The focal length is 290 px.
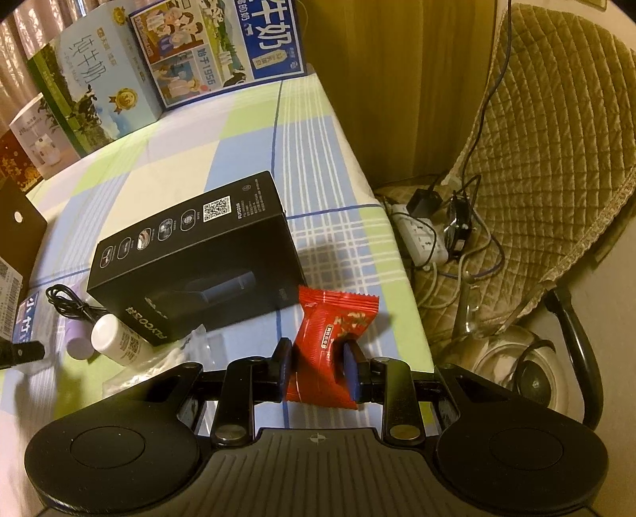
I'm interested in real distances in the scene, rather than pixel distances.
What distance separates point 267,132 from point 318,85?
0.518 feet

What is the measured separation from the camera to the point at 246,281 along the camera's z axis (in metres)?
0.168

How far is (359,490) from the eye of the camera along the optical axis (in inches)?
1.63

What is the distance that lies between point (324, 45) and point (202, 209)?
1.747 ft

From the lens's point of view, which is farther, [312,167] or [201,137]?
[201,137]

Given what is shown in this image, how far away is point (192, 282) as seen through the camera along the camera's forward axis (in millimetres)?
156

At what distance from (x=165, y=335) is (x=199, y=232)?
0.089 metres

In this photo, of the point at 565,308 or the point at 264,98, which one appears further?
the point at 264,98

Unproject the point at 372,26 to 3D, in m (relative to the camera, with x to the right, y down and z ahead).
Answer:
(0.113, -0.503, 0.436)

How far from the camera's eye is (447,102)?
1.973 feet

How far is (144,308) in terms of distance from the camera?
0.160 meters

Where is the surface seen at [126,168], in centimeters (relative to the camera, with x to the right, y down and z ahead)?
(-28.6, -16.2, 35.9)

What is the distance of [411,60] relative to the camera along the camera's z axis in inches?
19.95

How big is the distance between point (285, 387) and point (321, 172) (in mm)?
226

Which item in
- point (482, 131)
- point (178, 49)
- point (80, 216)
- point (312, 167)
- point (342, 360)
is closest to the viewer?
point (342, 360)

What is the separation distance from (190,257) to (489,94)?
67.1 cm

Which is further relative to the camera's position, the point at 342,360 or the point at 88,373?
the point at 88,373

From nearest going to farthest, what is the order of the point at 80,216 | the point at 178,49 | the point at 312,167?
the point at 312,167, the point at 80,216, the point at 178,49

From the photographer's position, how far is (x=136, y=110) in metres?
0.404

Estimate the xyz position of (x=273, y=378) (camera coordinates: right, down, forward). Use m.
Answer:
(-0.015, 0.034, 0.095)

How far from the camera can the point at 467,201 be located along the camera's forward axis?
0.524 metres

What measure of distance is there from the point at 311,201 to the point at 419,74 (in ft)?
1.778

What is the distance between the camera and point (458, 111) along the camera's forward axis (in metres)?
0.623
